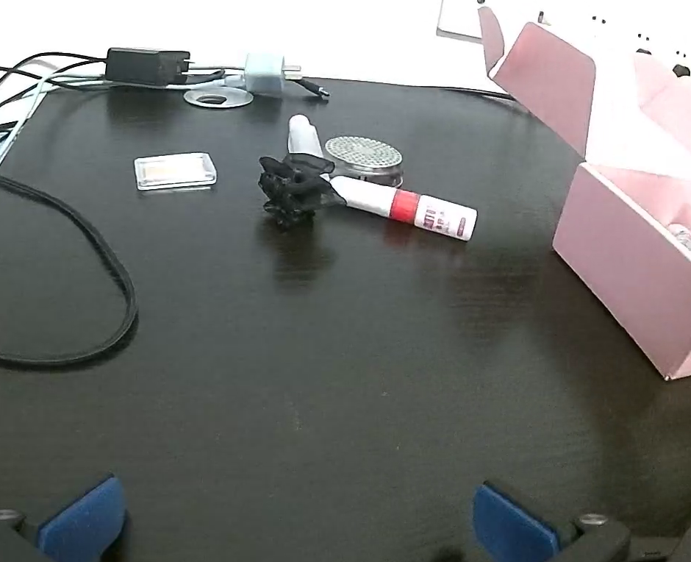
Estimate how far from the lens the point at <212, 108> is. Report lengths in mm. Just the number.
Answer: 424
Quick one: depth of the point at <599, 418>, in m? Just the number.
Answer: 0.207
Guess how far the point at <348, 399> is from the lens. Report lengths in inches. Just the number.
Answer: 7.6
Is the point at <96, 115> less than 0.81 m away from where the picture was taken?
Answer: yep
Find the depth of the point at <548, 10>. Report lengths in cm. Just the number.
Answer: 57.0
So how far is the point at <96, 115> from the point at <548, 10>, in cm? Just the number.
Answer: 51.0
